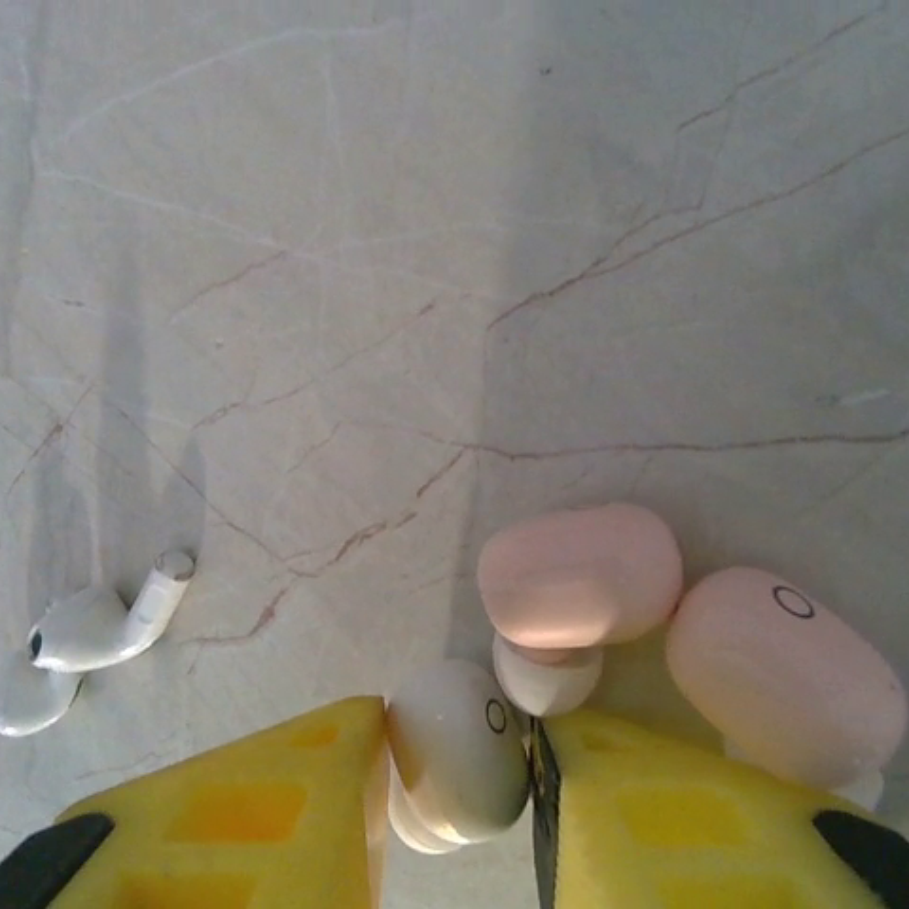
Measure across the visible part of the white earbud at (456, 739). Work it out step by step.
Real size ≈ 2.1 cm
Edges: (454, 659), (460, 847)
Apparent size = √((460 − 454)² + (847 − 659)²) = 188 px
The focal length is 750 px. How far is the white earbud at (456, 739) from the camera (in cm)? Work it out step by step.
Distance = focal length × real size / apparent size = 750 × 2.1 / 188 = 8.4 cm
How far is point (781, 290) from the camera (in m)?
0.071
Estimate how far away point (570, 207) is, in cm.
7.9
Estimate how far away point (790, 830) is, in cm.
6.0
